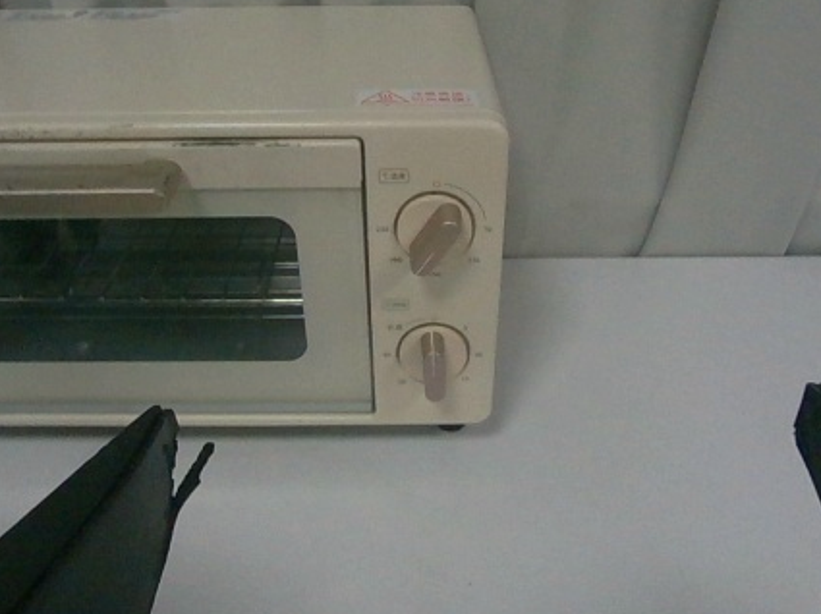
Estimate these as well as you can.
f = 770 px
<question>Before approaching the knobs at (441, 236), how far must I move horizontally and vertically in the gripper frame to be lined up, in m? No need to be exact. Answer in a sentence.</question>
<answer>In the gripper's own frame, pointing the fingers straight at the knobs at (441, 236) calls for a shift of 0.01 m to the right and 0.10 m down.</answer>
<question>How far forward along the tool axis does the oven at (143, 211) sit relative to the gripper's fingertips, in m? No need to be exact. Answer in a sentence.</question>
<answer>Depth-wise, along the approach, the oven at (143, 211) lies in front of the fingers by 0.20 m.</answer>
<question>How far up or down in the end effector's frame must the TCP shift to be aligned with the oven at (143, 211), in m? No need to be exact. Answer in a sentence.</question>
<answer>In the gripper's frame, the vertical correction needed to align with the oven at (143, 211) is 0.08 m down.</answer>
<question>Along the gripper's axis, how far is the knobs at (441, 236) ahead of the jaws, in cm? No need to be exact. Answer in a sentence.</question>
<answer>The along-axis distance from the fingertips to the knobs at (441, 236) works out to 22 cm.</answer>
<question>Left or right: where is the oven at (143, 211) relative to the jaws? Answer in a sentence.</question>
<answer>The oven at (143, 211) is positioned to the gripper's left.</answer>
